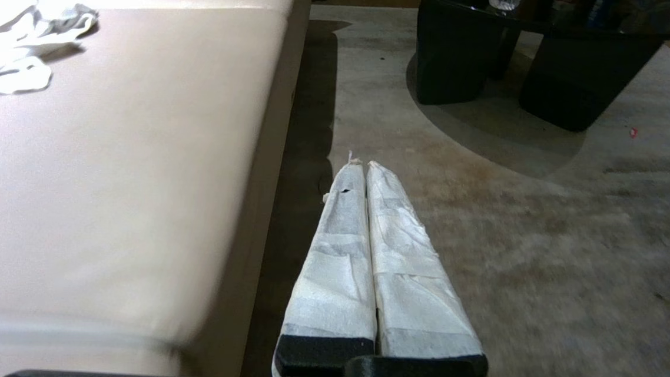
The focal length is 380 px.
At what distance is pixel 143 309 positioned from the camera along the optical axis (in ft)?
1.083

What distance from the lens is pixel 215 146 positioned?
0.492 metres

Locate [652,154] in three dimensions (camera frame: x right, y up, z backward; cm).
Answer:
(97.2, 10.3, -118.8)

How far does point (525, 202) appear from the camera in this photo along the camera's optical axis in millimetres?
1031

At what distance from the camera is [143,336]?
315 mm

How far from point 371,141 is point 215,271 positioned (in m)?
0.892

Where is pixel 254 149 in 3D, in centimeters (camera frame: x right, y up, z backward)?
(-11.1, 5.3, -51.8)

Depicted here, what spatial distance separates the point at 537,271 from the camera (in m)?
0.883

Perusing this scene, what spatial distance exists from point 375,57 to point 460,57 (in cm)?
45.7

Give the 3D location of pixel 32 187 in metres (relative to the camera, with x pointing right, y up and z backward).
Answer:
(-0.340, 0.001, -0.420)

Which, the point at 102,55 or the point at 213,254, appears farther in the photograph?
the point at 102,55

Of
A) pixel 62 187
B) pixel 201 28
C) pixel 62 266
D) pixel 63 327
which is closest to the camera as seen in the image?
pixel 63 327

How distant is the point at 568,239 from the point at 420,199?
36.8 cm

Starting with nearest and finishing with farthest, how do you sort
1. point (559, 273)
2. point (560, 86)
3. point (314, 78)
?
point (559, 273) → point (560, 86) → point (314, 78)

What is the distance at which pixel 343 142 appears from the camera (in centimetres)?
120.0

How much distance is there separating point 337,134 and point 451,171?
1.221ft

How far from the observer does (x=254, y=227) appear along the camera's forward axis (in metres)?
0.527

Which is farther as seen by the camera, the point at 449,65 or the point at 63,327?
the point at 449,65

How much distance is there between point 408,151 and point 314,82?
501 millimetres

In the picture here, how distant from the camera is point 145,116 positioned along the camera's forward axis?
20.61 inches

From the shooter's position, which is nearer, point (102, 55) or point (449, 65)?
point (102, 55)

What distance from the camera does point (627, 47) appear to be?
105.1 cm

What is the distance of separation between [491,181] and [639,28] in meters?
0.461
